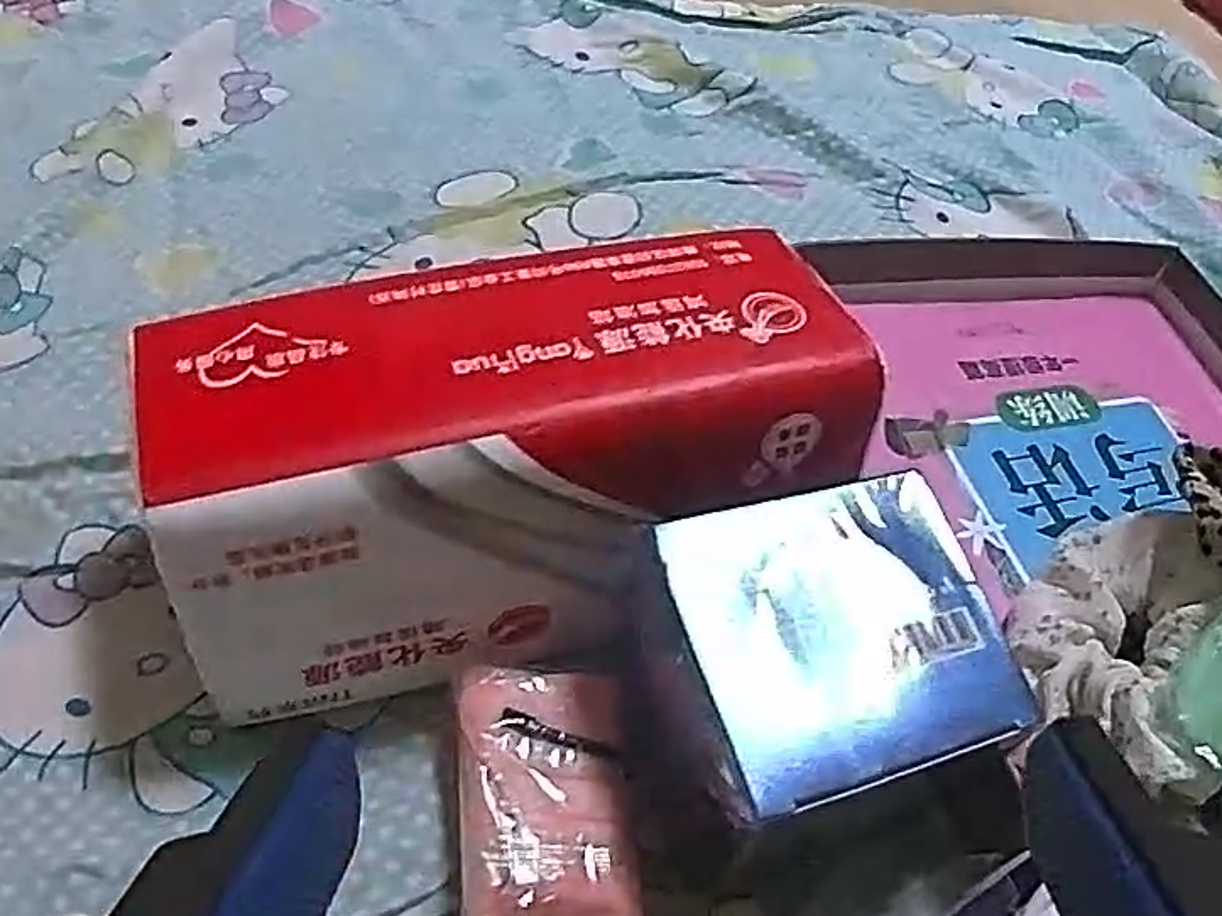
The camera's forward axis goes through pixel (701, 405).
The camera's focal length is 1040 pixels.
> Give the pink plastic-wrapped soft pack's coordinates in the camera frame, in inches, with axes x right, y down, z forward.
[-1.3, 3.8, 8.6]
